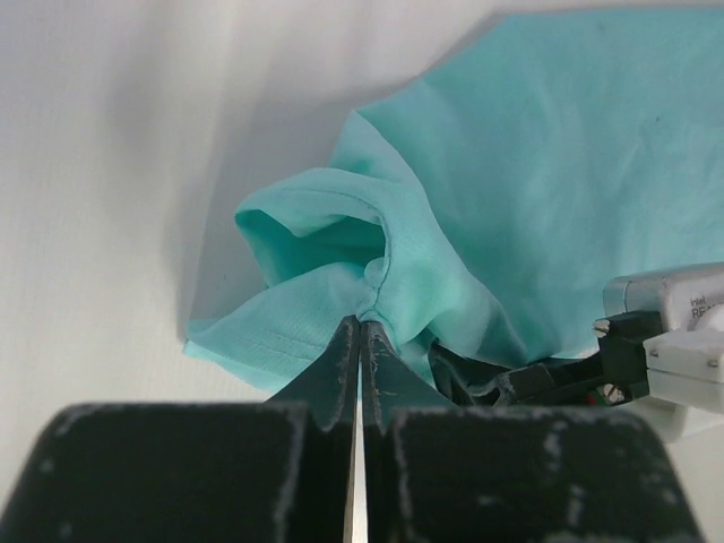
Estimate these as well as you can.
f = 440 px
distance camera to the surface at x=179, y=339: 10 inches
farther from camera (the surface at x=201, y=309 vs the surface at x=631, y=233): the surface at x=631, y=233
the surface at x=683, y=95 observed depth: 11 inches
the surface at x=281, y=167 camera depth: 10 inches
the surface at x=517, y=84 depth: 11 inches
